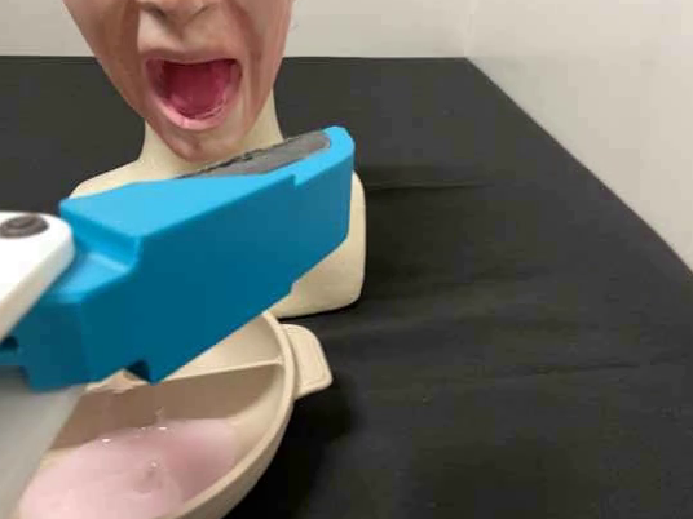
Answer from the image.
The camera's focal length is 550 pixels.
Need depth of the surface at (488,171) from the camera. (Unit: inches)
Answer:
22.9
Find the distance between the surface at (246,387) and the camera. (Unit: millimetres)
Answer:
303
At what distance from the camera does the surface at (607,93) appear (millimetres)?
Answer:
547
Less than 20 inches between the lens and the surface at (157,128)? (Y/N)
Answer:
Y
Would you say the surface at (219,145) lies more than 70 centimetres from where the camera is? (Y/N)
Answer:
N
